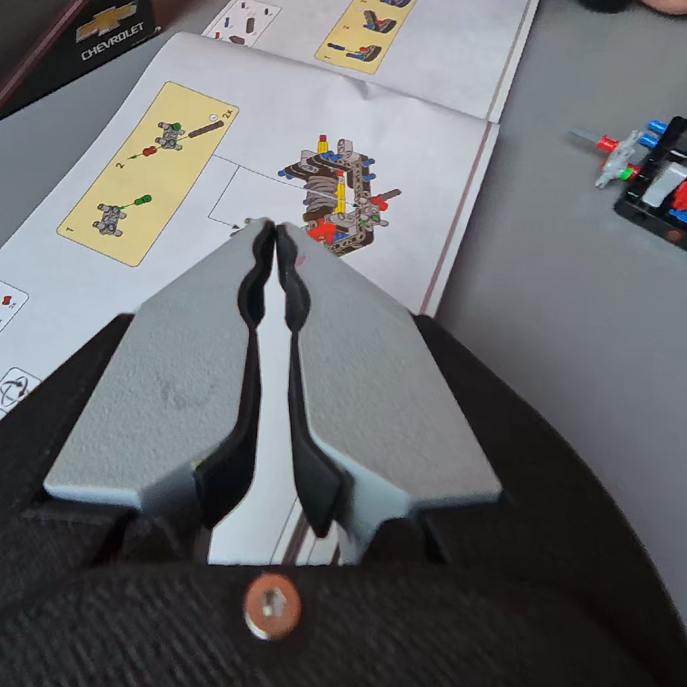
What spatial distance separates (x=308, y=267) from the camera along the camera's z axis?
0.109 meters

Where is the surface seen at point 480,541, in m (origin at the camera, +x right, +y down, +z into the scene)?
(0.016, 0.023, 0.067)

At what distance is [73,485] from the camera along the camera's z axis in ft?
0.211

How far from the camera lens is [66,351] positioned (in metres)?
0.189

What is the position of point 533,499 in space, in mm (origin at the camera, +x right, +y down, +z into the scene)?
(24, 20, 72)

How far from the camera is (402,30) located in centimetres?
29.6

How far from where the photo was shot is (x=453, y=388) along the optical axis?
8.5cm

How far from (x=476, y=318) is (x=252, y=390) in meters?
0.164

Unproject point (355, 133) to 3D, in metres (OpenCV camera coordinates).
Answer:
(0.006, -0.113, 0.247)

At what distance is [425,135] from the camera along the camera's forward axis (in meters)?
0.248

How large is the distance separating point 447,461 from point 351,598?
0.025m

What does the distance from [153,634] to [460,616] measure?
0.102 ft

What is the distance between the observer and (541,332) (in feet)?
0.745

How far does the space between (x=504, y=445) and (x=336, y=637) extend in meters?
0.037

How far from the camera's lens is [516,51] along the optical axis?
0.984 feet

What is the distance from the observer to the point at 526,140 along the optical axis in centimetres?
27.5
